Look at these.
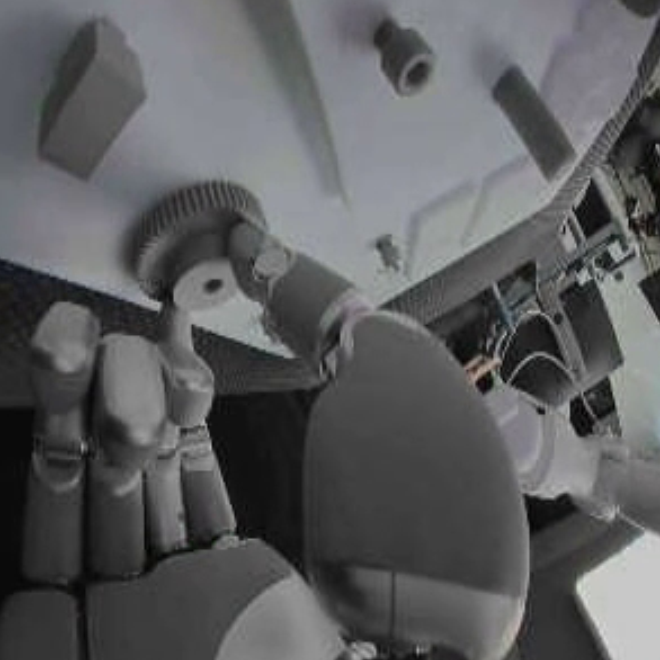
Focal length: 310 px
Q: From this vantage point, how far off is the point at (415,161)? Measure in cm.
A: 15.1cm.
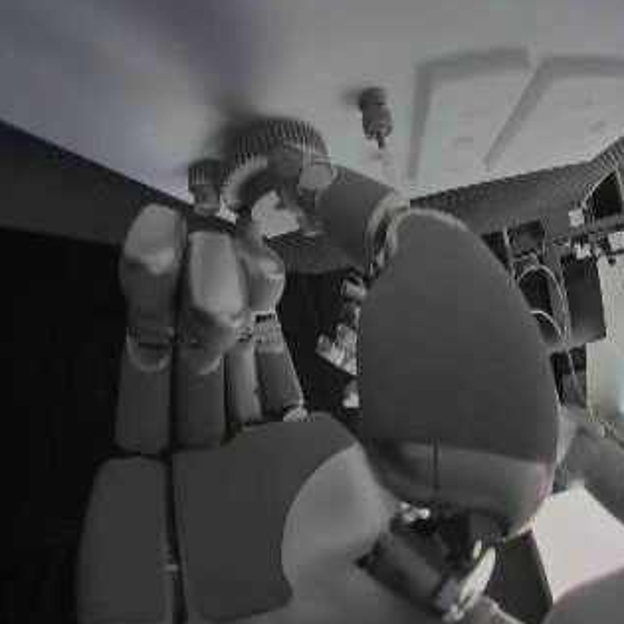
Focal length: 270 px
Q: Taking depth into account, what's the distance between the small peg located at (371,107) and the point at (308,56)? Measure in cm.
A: 3.5cm.
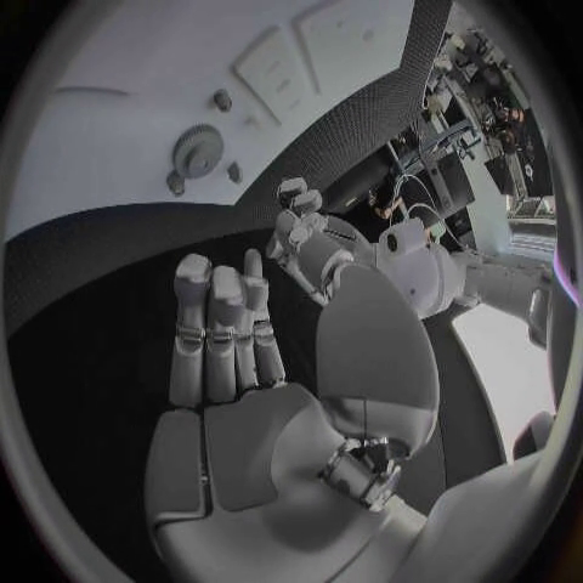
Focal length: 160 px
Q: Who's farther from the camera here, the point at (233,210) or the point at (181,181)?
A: The point at (233,210).
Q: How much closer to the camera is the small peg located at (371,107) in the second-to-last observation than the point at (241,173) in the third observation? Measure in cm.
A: 11.0cm.
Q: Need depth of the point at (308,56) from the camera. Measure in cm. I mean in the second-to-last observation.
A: 7.8cm.
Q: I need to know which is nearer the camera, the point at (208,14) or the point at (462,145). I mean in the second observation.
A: The point at (208,14).
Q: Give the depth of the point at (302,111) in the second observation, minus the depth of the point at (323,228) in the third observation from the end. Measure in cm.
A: -6.6cm.
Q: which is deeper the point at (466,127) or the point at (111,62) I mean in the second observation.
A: The point at (466,127).
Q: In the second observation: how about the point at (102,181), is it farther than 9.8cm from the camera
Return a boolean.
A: True
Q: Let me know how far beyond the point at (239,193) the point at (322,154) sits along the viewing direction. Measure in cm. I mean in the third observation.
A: 4.5cm.
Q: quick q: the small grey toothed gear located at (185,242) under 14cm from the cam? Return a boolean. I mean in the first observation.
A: True
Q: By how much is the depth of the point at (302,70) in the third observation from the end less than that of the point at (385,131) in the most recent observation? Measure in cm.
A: 27.0cm.
